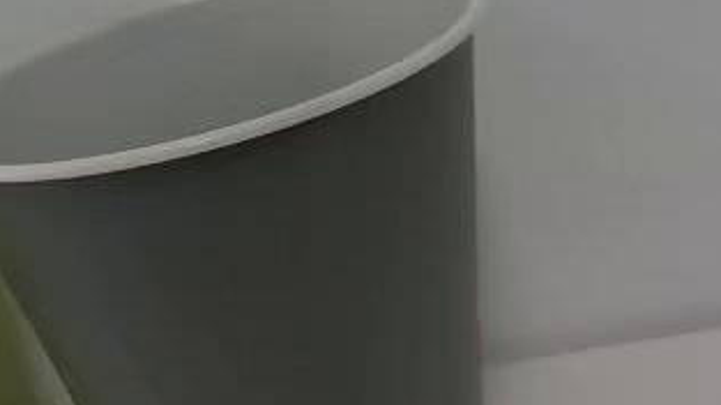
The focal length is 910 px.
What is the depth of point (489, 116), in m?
0.44
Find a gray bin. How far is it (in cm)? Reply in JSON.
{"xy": [261, 270], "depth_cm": 27.3}
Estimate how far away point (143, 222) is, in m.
0.26
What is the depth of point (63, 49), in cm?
38.3
